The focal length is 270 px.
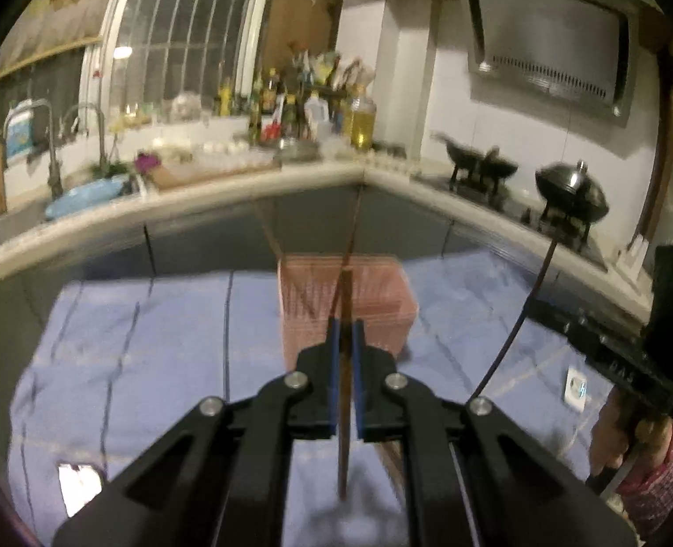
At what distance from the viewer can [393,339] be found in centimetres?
33.5

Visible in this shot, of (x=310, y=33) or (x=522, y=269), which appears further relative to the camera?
(x=310, y=33)

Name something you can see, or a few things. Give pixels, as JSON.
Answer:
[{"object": "brown chopstick", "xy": [344, 427]}]

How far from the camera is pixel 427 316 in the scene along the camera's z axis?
474mm

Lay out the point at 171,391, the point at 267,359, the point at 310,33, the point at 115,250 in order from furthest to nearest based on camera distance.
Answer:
the point at 310,33 → the point at 115,250 → the point at 267,359 → the point at 171,391

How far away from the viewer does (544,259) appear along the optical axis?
60.2 centimetres

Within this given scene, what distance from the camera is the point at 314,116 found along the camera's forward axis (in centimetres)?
104.5

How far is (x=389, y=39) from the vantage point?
3.189 feet

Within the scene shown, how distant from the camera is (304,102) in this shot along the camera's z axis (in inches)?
40.79

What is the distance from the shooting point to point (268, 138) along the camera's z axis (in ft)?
3.45

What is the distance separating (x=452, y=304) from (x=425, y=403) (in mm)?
489

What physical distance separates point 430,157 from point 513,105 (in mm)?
542

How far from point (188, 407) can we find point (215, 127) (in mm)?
1097

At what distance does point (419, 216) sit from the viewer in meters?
0.86

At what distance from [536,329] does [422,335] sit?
0.944 ft

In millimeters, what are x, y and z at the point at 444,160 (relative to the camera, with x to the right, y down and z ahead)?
(551, -575, 1232)

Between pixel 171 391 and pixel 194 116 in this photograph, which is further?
pixel 194 116

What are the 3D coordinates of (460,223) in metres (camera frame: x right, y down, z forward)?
(0.383, -0.155, 0.772)
